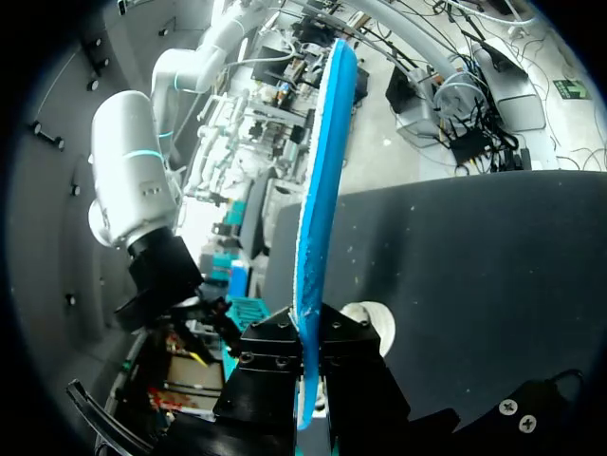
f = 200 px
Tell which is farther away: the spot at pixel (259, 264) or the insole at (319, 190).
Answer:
spot at pixel (259, 264)
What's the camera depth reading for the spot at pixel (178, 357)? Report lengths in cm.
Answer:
295
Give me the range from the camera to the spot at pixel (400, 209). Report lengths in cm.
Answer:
26
